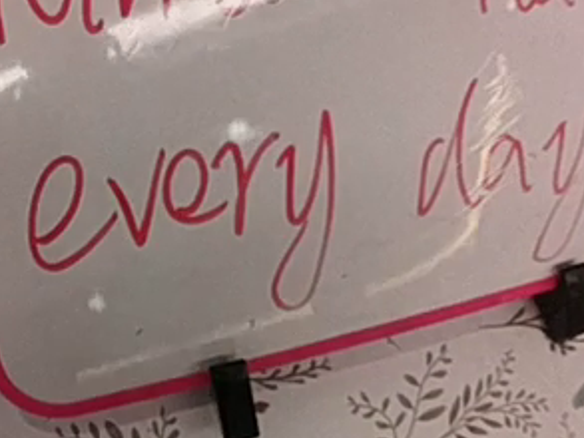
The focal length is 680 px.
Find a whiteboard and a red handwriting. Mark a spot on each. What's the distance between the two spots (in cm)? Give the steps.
Whiteboard: at (270, 90), depth ≈ 21.1 cm
Red handwriting: at (194, 190), depth ≈ 21.9 cm
Difference in the image plane ≈ 4.0 cm
Depth difference = 21.9 - 21.1 = 0.8 cm
Distance = sqrt(difference in the image plane^2 + depth difference^2) = sqrt(4.0^2 + 0.8^2) = 4.1 cm
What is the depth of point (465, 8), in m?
0.212
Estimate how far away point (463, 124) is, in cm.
22.8
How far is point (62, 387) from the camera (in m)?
0.235
